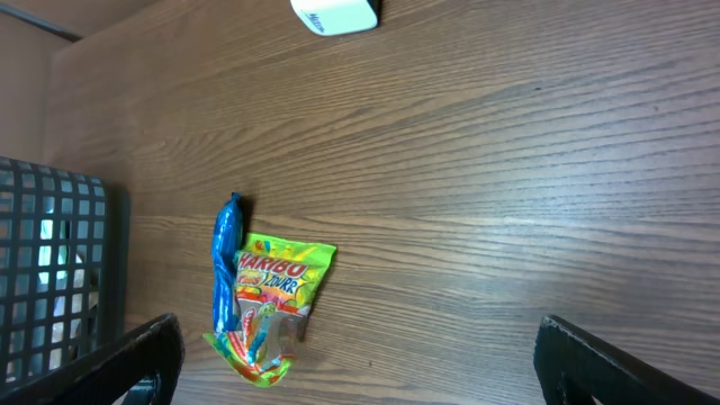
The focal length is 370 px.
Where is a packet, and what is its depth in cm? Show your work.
Position in the image: (281, 264)
Opposite edges: (239, 373), (288, 241)
Size in pixels = √((288 - 239)² + (373 - 241)²) = 141 px
Actual size ≈ 14.6 cm
Distance = focal length × actual size / size in pixels = 370 × 14.6 / 141 = 38.3 cm
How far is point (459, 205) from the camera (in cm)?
34.5
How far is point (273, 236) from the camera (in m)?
0.46
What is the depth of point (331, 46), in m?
0.44
